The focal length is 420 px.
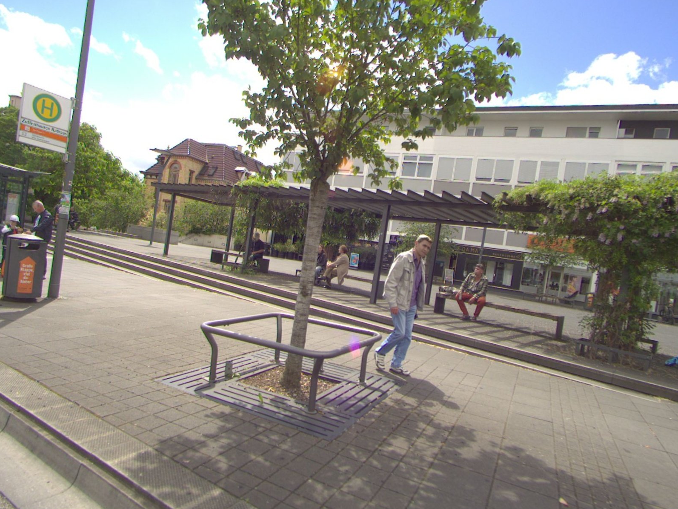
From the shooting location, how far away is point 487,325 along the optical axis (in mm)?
9656

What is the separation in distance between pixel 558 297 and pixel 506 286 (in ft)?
16.1

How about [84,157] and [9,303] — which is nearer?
[9,303]

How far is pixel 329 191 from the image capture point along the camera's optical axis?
4.30 m

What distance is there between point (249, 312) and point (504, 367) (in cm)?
487

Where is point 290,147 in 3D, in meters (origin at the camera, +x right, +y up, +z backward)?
(-0.51, 1.07, -4.40)

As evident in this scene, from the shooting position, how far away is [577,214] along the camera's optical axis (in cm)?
716

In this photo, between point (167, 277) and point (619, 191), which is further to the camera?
point (167, 277)

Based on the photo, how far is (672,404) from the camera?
533 centimetres

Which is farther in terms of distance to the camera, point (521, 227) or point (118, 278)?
point (118, 278)

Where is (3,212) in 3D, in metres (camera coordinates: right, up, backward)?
(-8.39, 1.01, -10.41)

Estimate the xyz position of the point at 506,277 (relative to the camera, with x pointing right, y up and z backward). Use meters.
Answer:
(12.75, -1.68, -32.08)

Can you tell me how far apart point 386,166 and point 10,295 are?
20.4ft

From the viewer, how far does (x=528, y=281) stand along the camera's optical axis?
30516 millimetres

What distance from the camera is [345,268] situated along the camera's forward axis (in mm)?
12296

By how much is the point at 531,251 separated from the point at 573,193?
994 inches

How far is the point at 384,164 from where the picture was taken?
16.6 feet

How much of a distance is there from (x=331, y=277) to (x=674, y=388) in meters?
8.27

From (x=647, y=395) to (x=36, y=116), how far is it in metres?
10.0

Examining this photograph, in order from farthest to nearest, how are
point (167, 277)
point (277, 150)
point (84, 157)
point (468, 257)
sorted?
point (468, 257) > point (84, 157) > point (167, 277) > point (277, 150)

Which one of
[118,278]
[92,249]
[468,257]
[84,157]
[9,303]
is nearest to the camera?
[9,303]

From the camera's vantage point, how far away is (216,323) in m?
6.91

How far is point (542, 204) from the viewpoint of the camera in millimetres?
7663
